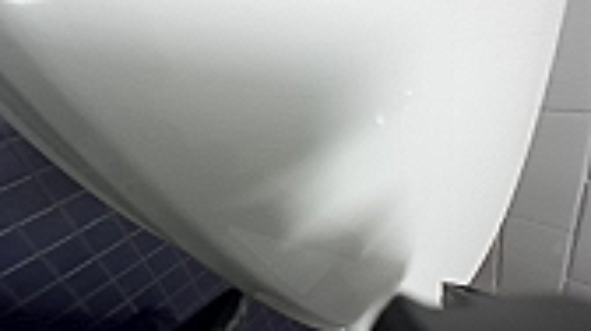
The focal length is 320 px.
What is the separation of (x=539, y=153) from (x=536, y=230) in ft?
0.372

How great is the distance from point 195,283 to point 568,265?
0.591m

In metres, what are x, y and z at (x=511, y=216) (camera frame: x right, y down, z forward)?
(0.299, 0.057, 0.426)

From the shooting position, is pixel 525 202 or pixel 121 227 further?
pixel 121 227

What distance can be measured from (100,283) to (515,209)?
0.619 m

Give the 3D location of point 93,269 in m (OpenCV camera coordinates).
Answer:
(-0.308, 0.147, 0.487)

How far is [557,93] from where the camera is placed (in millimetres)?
326

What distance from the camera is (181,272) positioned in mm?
589

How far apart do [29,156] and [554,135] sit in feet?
2.084

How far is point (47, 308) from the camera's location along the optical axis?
1.493 feet

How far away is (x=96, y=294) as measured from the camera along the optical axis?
0.497 m

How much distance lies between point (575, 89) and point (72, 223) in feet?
2.103

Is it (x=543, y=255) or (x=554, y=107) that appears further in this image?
(x=543, y=255)

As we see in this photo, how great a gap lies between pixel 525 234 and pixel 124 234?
59.3 cm

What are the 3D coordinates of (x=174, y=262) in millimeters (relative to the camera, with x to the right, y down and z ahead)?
(-215, 161, 577)

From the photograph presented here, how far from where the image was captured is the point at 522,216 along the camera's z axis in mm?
415

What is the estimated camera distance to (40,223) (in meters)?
0.432

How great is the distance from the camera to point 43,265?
444 mm

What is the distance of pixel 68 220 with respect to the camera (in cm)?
45.4

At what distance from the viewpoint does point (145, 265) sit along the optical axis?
21.32 inches
